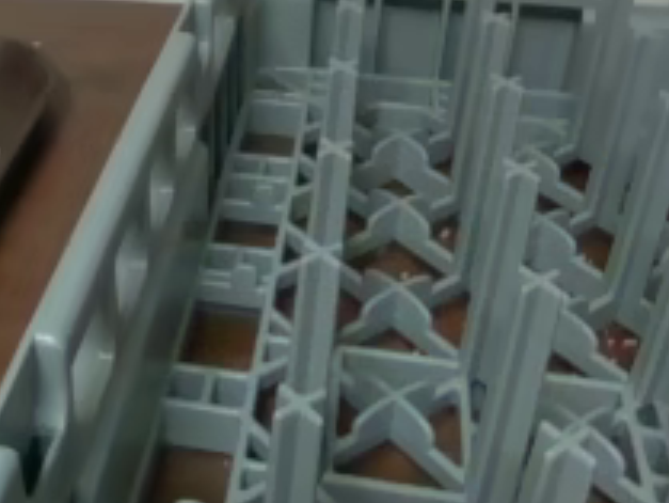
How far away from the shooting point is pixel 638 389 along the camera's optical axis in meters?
0.344

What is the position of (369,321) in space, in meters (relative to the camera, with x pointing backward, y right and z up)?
(-0.361, 0.010, -0.023)

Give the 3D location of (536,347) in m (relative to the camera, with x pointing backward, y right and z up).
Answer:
(-0.268, 0.048, -0.023)

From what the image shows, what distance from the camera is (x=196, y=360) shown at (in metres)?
0.350

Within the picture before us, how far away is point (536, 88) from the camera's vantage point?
1.682 feet

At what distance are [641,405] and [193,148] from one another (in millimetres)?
163

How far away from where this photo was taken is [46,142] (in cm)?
46.7

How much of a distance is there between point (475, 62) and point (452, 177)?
0.049 m

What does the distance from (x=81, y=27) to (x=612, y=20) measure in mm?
282

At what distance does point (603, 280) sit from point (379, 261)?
0.080 metres

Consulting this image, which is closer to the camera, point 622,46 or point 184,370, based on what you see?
point 184,370

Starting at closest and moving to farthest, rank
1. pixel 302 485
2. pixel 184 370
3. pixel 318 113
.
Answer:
pixel 302 485
pixel 184 370
pixel 318 113

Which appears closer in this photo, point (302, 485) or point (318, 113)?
point (302, 485)

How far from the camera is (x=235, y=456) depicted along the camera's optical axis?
306mm

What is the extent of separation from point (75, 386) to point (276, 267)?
0.517 ft

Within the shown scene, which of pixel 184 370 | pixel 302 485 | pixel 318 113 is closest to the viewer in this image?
pixel 302 485

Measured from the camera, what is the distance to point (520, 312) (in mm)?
264

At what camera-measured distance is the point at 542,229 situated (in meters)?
0.405

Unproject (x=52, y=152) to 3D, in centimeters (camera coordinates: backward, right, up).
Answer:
(-46.0, -12.8, 4.5)

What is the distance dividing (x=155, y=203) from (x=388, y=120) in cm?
21.4

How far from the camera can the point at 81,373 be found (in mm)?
233

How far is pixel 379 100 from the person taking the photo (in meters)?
0.507

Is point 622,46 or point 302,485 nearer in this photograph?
point 302,485
